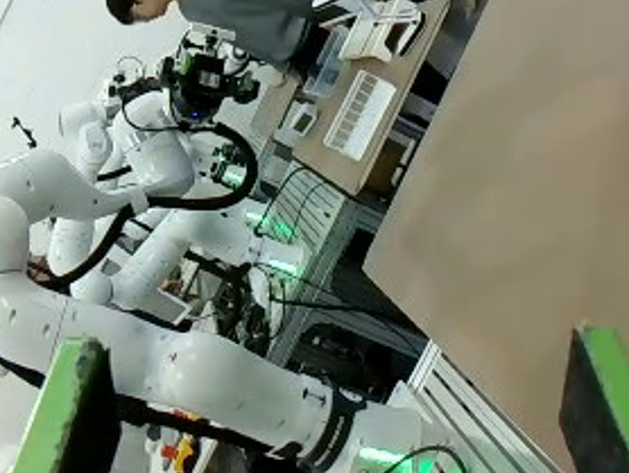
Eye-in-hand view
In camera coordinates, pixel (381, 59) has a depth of 92 in.
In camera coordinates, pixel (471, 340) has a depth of 35 in.
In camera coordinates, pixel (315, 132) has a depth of 102 in.
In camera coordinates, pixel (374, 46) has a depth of 94 in.
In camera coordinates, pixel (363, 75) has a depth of 94 in.
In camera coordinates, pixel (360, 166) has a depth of 87 in.
